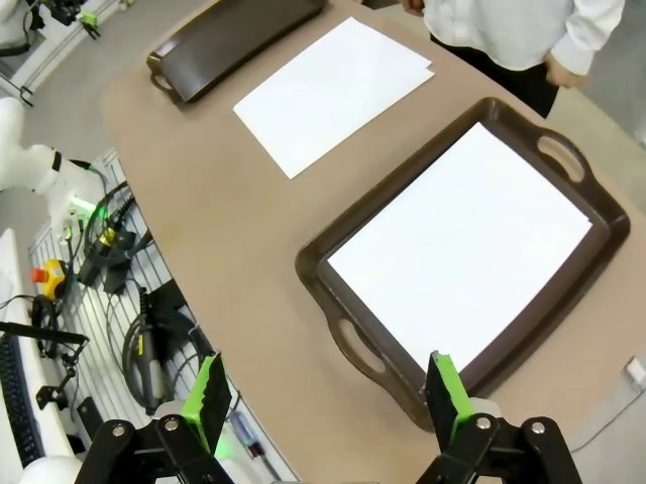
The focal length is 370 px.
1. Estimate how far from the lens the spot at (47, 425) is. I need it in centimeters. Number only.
62
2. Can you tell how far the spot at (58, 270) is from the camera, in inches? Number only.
30
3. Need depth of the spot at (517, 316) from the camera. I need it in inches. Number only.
16
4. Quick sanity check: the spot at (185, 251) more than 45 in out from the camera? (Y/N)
N
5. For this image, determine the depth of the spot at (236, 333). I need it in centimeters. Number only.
49
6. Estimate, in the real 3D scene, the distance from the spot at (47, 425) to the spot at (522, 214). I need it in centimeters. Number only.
106
